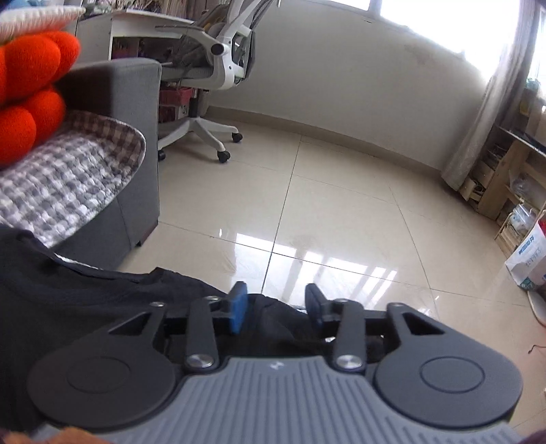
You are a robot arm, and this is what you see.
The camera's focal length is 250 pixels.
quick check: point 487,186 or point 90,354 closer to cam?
Point 90,354
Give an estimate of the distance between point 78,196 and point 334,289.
Approx. 68.8 cm
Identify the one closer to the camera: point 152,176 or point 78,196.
Point 78,196
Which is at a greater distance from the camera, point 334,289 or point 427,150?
Point 427,150
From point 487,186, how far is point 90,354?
Approx. 219.7 cm
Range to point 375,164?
Approx. 168.7 cm
